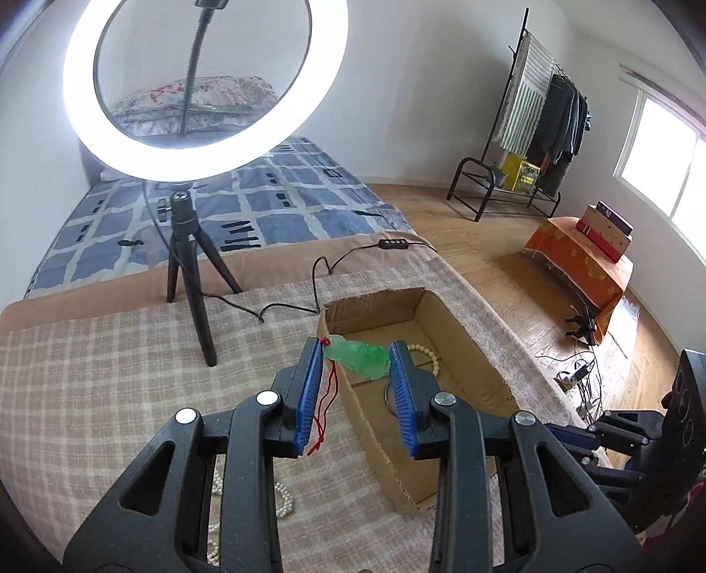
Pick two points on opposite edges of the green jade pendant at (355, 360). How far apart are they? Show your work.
Real span ≈ 1.4 cm
Endpoints: (353, 372), (360, 341)
Apparent span = √((360 - 353)² + (372 - 341)²) = 32 px
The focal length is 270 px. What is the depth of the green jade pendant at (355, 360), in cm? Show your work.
Distance = focal length · real span / apparent span = 270 · 1.4 / 32 = 11.8 cm
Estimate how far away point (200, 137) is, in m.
0.19
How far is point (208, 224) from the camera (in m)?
0.54
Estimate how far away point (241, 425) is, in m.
0.07
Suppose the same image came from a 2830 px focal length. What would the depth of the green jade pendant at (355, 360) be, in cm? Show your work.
Distance = focal length · real span / apparent span = 2830 · 1.4 / 32 = 123.8 cm
